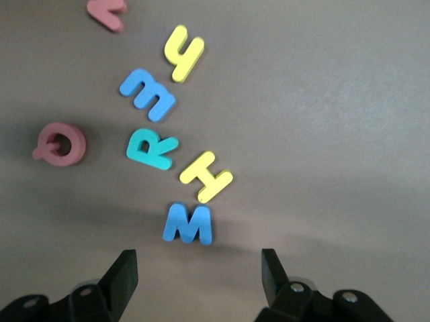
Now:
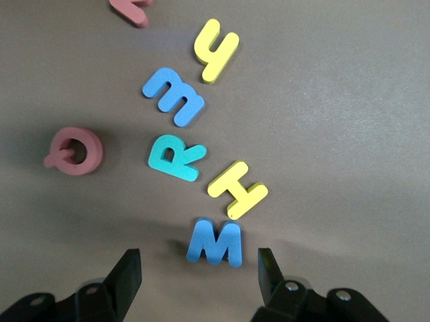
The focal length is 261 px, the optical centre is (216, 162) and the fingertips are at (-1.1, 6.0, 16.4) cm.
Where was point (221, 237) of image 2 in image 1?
[193, 219]
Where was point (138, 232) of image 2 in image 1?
[119, 216]
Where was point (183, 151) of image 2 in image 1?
[158, 143]
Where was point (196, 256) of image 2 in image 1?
[171, 236]
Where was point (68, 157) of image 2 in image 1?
[54, 150]
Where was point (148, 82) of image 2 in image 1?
[124, 82]
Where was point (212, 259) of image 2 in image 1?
[185, 239]
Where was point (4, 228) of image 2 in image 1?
out of view
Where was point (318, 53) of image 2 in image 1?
[275, 55]
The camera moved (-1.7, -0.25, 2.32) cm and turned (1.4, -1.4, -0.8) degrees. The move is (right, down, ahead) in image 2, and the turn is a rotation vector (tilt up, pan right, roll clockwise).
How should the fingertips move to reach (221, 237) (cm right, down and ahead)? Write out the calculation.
In image 1: (193, 219)
Lens distortion: small
Corrected for the turn = (193, 219) rotated by (-1.4, 1.4, 0.8) degrees = (198, 225)
Disparity in x = 198 - 221 = -23 px
Pixels from centre = 198 - 216 = -18 px
Depth = (focal length * move right - pixels from centre * move ahead) / disparity = (261 * (-1.7) - (-18) * 2.32) / (-23) = (-443.7 - (-41.76)) / (-23) = -401.94 / (-23) = 17.5 cm
Right of the camera = (x - centre x) * depth / focal length = (221 - 216) * 17.5 / 261 = 0.3 cm
Down from the camera = (y - centre y) * depth / focal length = (237 - 162) * 17.5 / 261 = 5.0 cm
Offset = (right, down, depth) - fingertips = (0.3, 5.0, 17.5) - (-1.1, 6.0, 16.4) = (1.4, -1.0, 1.1) cm
Between the fingers? maybe
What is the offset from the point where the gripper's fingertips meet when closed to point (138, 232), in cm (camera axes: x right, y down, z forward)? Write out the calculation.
In image 1: (119, 216)
Lens distortion: small
Corrected for the turn = (119, 216) rotated by (-1.4, 1.4, 0.8) degrees = (125, 221)
Disparity in x = 125 - 138 = -13 px
Pixels from centre = 125 - 216 = -91 px
Depth = (focal length * move right - pixels from centre * move ahead) / disparity = (261 * (-1.7) - (-91) * 2.32) / (-13) = (-443.7 - (-211.12)) / (-13) = -232.58 / (-13) = 17.9 cm
Right of the camera = (x - centre x) * depth / focal length = (138 - 216) * 17.9 / 261 = -5.3 cm
Down from the camera = (y - centre y) * depth / focal length = (232 - 162) * 17.9 / 261 = 4.8 cm
Offset = (right, down, depth) - fingertips = (-5.3, 4.8, 17.9) - (-1.1, 6.0, 16.4) = (-4.2, -1.2, 1.5) cm
Between the fingers? no
